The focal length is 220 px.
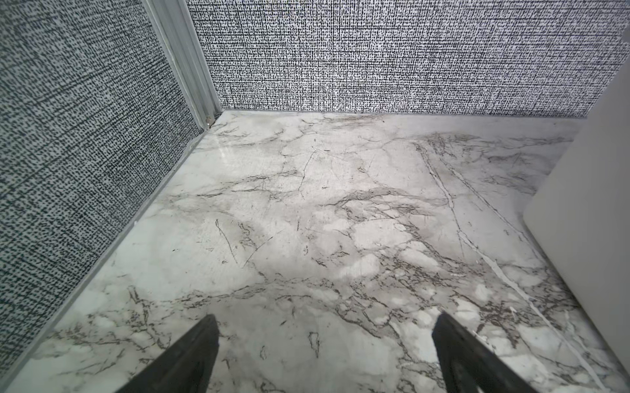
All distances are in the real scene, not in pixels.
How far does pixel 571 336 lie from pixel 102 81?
0.52 metres

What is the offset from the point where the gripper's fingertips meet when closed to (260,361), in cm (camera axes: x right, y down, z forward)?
(-4.3, 5.3, 5.9)

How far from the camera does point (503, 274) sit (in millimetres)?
196

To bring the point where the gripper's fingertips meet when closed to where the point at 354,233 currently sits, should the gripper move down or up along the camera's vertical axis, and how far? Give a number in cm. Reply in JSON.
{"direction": "up", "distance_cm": 2.0}

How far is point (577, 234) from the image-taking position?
0.17 meters

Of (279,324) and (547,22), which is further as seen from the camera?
(547,22)

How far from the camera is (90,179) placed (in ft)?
0.85

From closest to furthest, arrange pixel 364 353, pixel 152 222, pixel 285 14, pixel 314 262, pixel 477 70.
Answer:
pixel 364 353
pixel 314 262
pixel 152 222
pixel 285 14
pixel 477 70

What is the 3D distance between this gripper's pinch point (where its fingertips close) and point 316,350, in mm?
80

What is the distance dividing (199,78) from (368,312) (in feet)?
1.50

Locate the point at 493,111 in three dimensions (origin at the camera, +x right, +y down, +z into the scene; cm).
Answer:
(32.0, -16.0, 41.6)

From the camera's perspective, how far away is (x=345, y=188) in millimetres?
268

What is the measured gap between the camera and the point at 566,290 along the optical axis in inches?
7.34

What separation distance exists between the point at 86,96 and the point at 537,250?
50.5 centimetres

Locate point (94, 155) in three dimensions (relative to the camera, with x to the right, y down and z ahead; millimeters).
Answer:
(-274, -52, 263)

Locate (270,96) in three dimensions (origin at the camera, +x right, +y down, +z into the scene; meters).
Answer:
(-0.105, -0.194, 0.434)

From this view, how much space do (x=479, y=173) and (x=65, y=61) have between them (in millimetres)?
489

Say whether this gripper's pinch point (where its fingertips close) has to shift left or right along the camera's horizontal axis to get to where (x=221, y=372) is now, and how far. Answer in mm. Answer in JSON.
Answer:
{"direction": "left", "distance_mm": 69}

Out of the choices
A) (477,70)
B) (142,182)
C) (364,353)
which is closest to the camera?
(364,353)

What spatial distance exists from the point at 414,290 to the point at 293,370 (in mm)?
110

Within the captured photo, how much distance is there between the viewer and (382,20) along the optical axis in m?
0.35

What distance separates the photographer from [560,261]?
0.612 ft

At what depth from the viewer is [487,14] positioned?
1.093ft

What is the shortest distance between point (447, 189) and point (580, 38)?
1.136 ft

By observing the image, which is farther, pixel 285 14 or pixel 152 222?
pixel 285 14

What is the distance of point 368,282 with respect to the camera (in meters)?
0.19
